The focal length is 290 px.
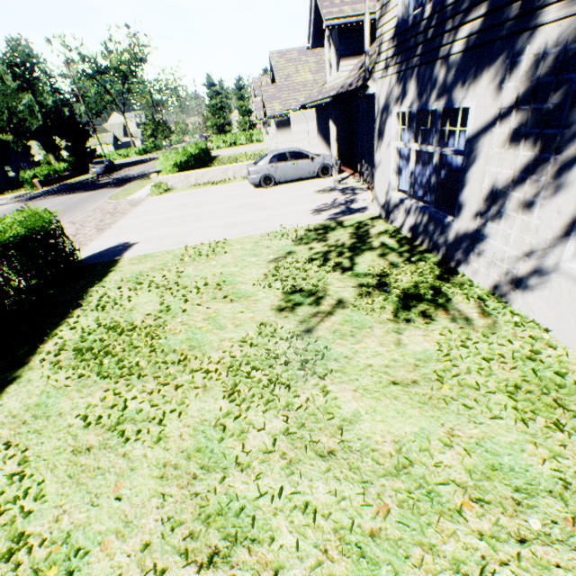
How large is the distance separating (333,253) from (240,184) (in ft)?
39.0

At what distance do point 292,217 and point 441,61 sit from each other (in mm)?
5822

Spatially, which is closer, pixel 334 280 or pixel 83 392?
pixel 83 392

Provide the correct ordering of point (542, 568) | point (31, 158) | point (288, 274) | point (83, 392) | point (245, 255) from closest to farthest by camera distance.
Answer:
point (542, 568) < point (83, 392) < point (288, 274) < point (245, 255) < point (31, 158)

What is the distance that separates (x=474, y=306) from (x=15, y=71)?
55.8 meters

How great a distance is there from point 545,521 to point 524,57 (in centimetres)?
495

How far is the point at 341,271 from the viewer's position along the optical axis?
6.28 meters

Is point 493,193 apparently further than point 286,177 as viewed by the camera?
No

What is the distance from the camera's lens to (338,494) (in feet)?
8.71

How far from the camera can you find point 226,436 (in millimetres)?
3314

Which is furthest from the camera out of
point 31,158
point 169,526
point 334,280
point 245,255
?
point 31,158

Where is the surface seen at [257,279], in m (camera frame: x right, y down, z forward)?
(-0.68, -0.19, 6.49)

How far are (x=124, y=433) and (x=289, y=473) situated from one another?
2120mm

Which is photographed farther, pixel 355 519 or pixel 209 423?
pixel 209 423

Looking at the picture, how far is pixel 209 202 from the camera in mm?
14008

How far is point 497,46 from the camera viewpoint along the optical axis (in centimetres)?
393

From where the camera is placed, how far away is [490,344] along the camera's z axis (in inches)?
154

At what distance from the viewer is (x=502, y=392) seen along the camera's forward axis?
129 inches

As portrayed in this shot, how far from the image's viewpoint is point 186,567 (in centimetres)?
236

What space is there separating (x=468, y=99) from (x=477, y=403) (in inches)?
180

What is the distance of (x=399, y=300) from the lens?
507 cm

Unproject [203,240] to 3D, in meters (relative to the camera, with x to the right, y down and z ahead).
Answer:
(-2.69, -1.51, 9.22)

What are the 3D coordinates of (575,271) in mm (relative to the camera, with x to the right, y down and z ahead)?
(3405, -197, 3410)
